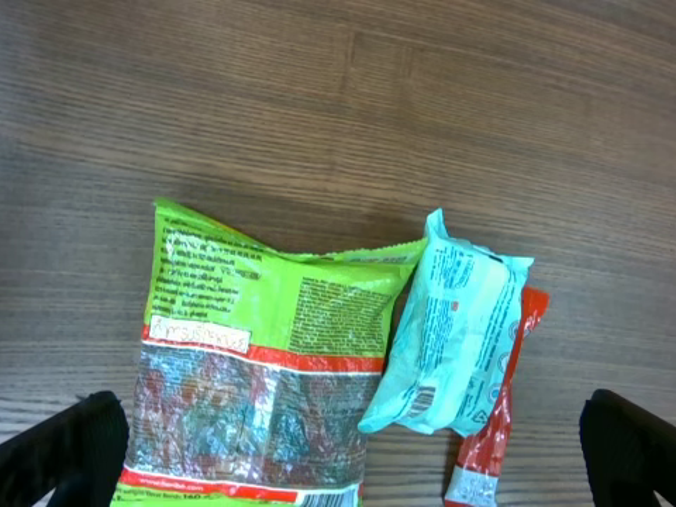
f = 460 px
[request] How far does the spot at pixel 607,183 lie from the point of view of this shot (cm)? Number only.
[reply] 30.9
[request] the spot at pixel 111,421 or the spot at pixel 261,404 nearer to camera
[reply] spot at pixel 111,421
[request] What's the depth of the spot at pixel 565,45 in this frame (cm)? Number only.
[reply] 29.7
